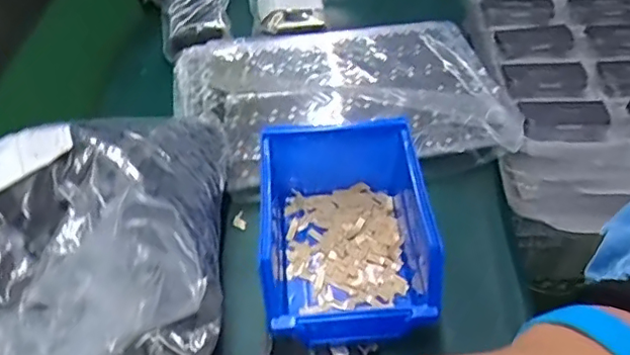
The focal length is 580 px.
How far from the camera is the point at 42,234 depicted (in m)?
0.313

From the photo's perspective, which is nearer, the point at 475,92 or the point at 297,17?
the point at 475,92

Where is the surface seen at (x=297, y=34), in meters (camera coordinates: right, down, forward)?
(-0.017, -0.142, 0.575)

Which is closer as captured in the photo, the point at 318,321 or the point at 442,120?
the point at 318,321

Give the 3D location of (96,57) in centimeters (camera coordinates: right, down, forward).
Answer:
(-22.0, -12.1, 58.6)

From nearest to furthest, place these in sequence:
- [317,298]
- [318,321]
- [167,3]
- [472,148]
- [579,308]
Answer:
[579,308]
[318,321]
[317,298]
[472,148]
[167,3]

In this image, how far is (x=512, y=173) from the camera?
0.495 metres

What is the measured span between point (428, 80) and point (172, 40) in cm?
25.3

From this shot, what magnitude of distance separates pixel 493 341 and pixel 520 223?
0.657 ft

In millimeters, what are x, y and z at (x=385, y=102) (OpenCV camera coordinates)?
(61, -65, 499)

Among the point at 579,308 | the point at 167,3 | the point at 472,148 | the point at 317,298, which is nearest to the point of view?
the point at 579,308

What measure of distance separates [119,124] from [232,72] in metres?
0.177

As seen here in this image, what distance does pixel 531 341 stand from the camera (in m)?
0.262

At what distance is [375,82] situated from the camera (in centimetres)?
51.9

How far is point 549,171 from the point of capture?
1.614 ft

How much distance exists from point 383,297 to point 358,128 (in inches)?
4.65

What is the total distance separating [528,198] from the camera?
0.502 meters

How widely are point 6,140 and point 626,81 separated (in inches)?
20.42

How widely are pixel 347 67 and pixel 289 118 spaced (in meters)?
0.081

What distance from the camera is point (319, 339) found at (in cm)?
36.0

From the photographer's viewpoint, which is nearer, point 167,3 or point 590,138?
point 590,138

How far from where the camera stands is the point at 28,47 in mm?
626

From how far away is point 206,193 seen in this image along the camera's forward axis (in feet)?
1.236
